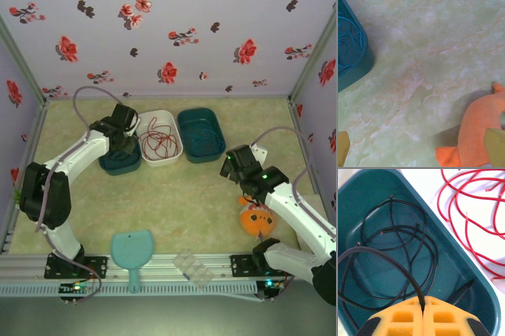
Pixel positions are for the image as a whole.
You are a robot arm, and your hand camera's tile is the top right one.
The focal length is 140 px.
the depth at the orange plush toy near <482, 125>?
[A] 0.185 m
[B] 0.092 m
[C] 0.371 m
[A] 0.185 m
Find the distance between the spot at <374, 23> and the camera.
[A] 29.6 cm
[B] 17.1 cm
[A] 29.6 cm
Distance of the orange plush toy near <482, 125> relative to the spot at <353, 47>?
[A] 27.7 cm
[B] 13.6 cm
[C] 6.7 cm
[A] 27.7 cm
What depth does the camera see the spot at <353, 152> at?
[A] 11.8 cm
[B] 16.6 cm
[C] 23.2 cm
[C] 23.2 cm
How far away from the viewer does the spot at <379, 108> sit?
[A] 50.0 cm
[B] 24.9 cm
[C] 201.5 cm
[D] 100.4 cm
[B] 24.9 cm
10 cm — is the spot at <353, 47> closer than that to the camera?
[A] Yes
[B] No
[B] No
